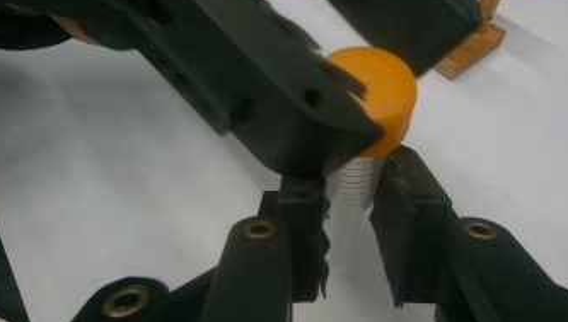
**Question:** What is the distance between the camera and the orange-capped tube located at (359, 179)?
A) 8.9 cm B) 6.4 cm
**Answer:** A) 8.9 cm

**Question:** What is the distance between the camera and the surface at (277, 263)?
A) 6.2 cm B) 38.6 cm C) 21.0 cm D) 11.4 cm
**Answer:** A) 6.2 cm

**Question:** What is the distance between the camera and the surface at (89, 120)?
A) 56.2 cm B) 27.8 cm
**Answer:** B) 27.8 cm

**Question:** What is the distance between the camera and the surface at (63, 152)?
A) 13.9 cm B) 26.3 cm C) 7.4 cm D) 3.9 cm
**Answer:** B) 26.3 cm

